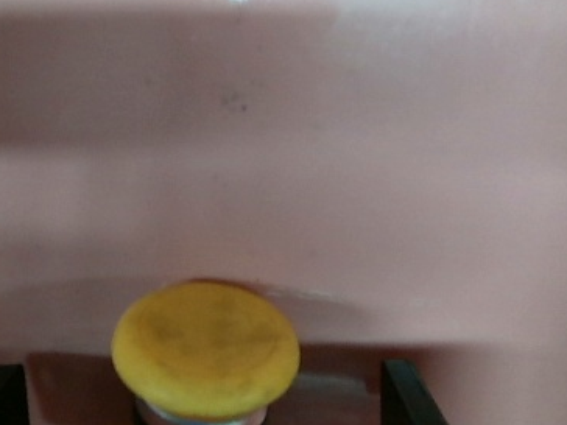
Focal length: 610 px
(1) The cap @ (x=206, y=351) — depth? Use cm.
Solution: 12.2 cm.
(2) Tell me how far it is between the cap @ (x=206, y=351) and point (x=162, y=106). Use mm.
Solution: 52 mm.
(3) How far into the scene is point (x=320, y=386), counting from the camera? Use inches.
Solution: 6.1 in.
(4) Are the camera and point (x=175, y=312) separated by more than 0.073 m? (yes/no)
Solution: Yes.
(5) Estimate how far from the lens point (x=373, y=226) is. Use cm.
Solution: 13.9 cm.
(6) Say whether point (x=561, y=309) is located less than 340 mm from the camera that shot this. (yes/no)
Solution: Yes.
